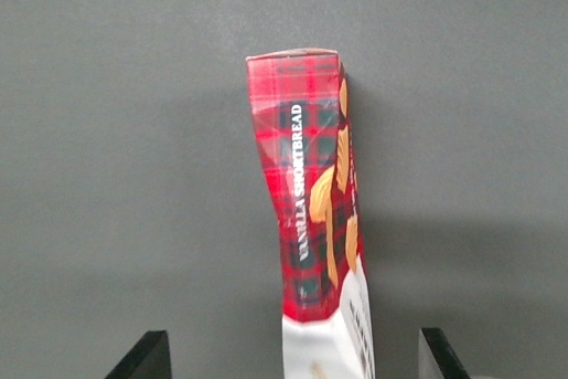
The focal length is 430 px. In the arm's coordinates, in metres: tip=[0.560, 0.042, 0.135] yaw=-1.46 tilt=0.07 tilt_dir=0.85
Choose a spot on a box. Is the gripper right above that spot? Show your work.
Box: at (318, 254)
Going straight down, the gripper lands at: (299, 302)
Error right in the picture ≈ 0.009 m
Error up in the picture ≈ 0.022 m
Picture right, in the arm's axes = (cos(yaw), sin(yaw)) = (cos(-1.46), sin(-1.46)) = (0.111, -0.994)
Picture up, in the arm's axes = (-sin(yaw), cos(yaw)) = (0.994, 0.111)
Move = error right · picture right + error up · picture up = 0.009 · (0.111, -0.994) + 0.022 · (0.994, 0.111) = (0.023, -0.007) m
Goal = tip + move = (0.560, 0.042) + (0.023, -0.007) = (0.583, 0.035) m
Length of the move = √(0.023² + (-0.007)²) = 0.024 m
Lined up (within 0.02 m)? 0.024 ≥ 0.02, so no
